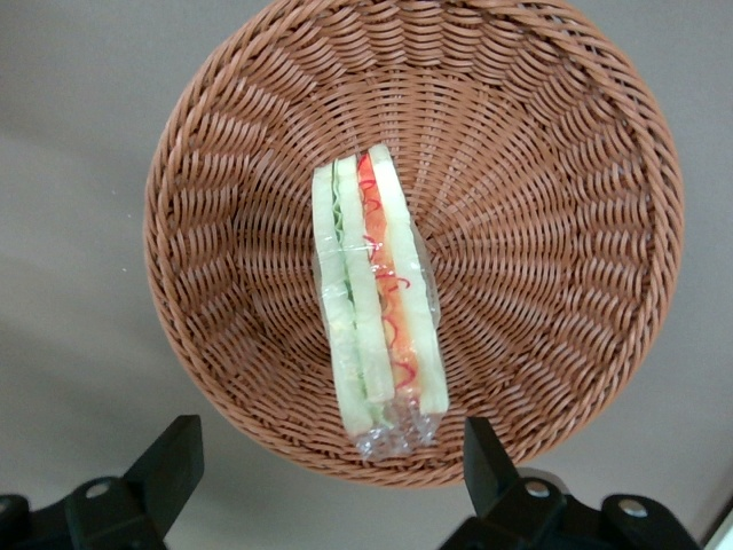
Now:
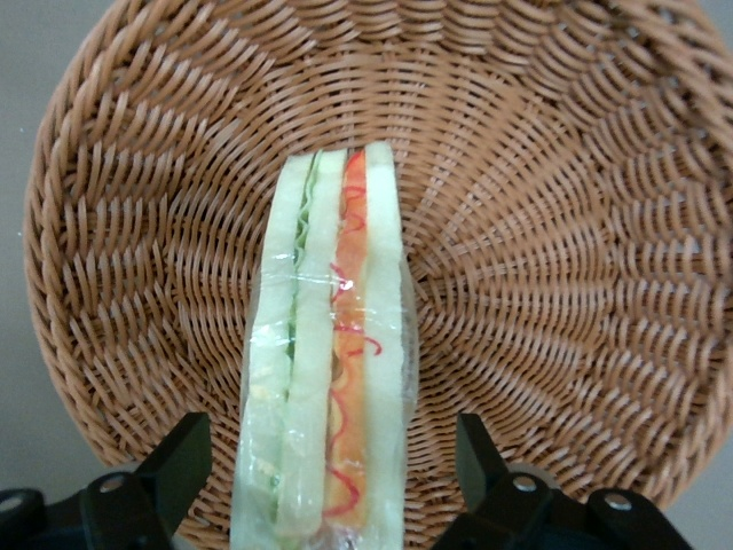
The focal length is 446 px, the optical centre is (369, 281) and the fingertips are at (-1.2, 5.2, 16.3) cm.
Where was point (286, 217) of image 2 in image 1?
[325, 211]
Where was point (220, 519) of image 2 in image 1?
[318, 445]
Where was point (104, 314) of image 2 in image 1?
[206, 311]
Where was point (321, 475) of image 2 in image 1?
[388, 365]
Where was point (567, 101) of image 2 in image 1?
[506, 84]
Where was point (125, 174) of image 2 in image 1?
[202, 207]
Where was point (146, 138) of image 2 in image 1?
[212, 178]
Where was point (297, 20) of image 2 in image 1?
[301, 71]
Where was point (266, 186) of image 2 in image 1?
[301, 193]
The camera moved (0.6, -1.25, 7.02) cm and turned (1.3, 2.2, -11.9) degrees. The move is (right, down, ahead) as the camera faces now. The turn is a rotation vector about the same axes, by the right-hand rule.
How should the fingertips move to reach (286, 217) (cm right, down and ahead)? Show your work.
Match in image 1: (325, 211)
Lens distortion: small
Without the rotation = (325, 211) rotated by (-1.3, -2.2, 11.9) degrees = (322, 212)
Shift in x = 322 - 286 = 36 px
Pixels from centre = 322 - 369 = -47 px
Depth = (focal length * move right - pixels from centre * move ahead) / shift = (446 * 0.6 - (-47) * 7.02) / 36 = (267.6 - (-329.94)) / 36 = 597.54 / 36 = 16.6 cm
Right of the camera = (x - centre x) * depth / focal length = (286 - 369) * 16.6 / 446 = -3.1 cm
Down from the camera = (y - centre y) * depth / focal length = (217 - 281) * 16.6 / 446 = -2.4 cm
From the fingertips = (right, down, depth) - fingertips = (-3.1, -2.4, 16.6) - (-1.2, 5.2, 16.3) = (-1.9, -7.6, 0.3) cm
Between the fingers? no
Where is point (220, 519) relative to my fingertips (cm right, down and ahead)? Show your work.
Match in image 1: (318, 445)
Lens distortion: small
Without the rotation = (318, 445) rotated by (-1.3, -2.2, 11.9) degrees = (266, 442)
Shift in y = 442 - 519 = -77 px
Pixels from centre = 442 - 281 = 161 px
Depth = (focal length * move down - pixels from centre * move ahead) / shift = (446 * (-1.25) - 161 * 7.02) / (-77) = (-557.5 - 1130.22) / (-77) = -1687.72 / (-77) = 21.9 cm
Right of the camera = (x - centre x) * depth / focal length = (220 - 369) * 21.9 / 446 = -7.3 cm
Down from the camera = (y - centre y) * depth / focal length = (519 - 281) * 21.9 / 446 = 11.7 cm
From the fingertips = (right, down, depth) - fingertips = (-7.3, 11.7, 21.9) - (-1.2, 5.2, 16.3) = (-6.1, 6.5, 5.6) cm
Between the fingers? no
